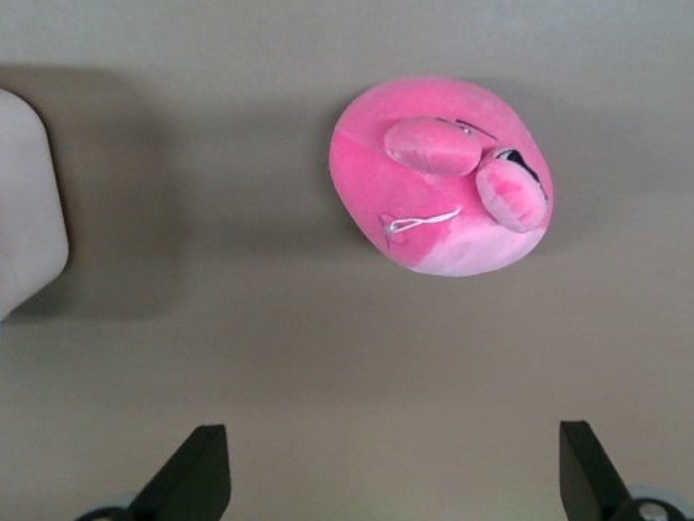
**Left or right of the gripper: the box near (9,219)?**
Left.

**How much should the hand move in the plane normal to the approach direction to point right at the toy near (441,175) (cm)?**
Right by 1.9 cm / up by 7.0 cm.

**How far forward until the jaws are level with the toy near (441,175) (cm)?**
19.8 cm.

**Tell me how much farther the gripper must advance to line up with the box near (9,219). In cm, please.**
27.5 cm.

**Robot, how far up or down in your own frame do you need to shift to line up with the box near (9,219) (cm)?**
Up by 3.5 cm.

